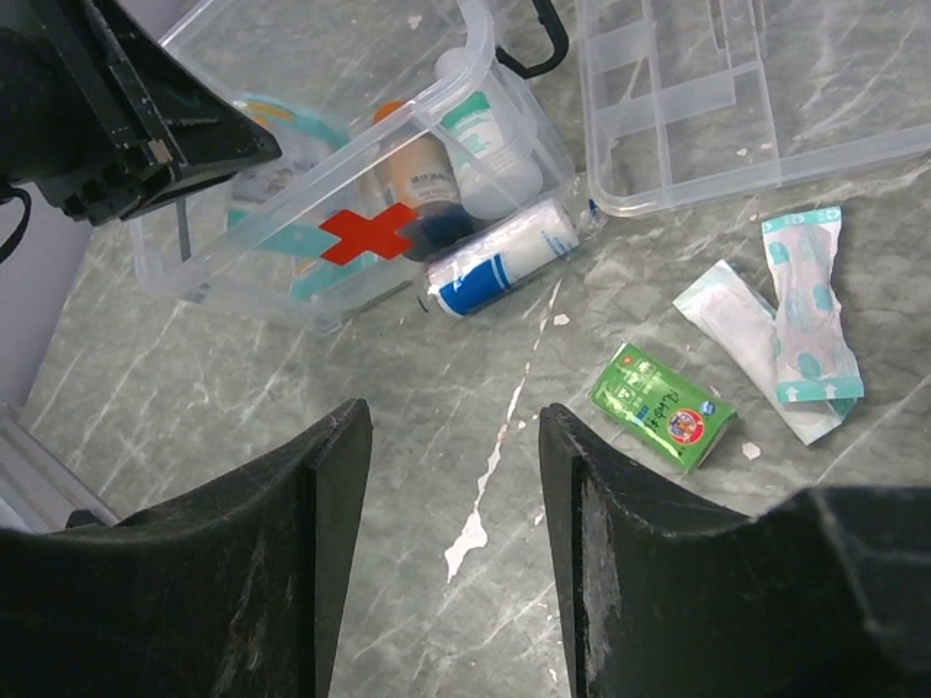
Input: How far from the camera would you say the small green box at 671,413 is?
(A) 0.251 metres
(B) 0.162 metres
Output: A
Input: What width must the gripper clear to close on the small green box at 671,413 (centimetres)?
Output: 3.2 centimetres
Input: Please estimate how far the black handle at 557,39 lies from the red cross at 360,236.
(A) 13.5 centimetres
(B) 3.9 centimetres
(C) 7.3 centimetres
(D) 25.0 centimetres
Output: A
